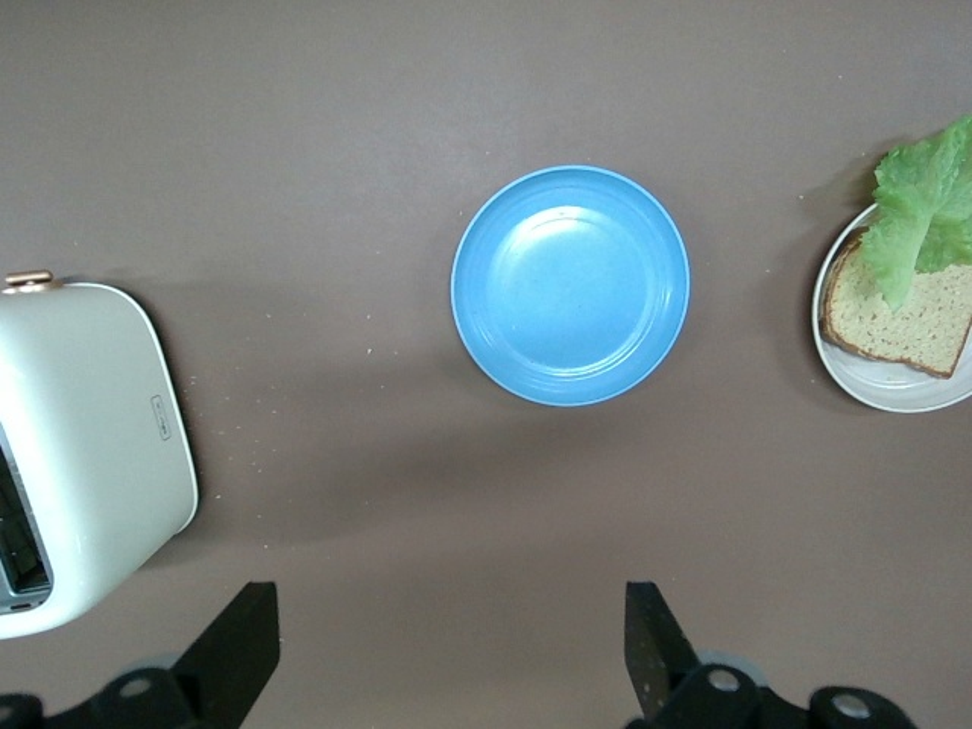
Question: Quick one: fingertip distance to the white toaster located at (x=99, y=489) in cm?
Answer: approx. 34.4 centimeters

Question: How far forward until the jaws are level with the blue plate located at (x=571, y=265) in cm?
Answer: approx. 34.7 centimeters

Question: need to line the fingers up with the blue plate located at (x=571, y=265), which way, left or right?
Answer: right

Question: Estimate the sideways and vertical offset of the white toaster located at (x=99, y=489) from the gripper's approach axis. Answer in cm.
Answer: left by 25.5 centimeters; down by 3.9 centimeters

